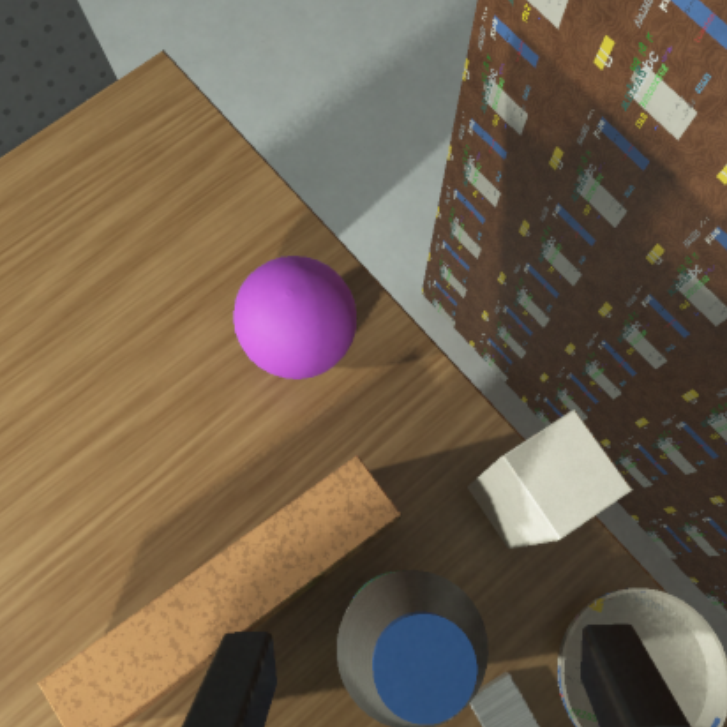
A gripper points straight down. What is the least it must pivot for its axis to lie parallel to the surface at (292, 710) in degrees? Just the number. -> 90
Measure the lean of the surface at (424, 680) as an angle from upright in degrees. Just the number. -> 90
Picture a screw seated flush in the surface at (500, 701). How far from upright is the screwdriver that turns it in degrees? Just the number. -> 0
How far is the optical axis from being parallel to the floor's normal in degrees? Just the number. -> 18
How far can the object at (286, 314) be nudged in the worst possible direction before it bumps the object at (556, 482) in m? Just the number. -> 0.098
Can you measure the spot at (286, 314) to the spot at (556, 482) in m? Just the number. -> 0.153
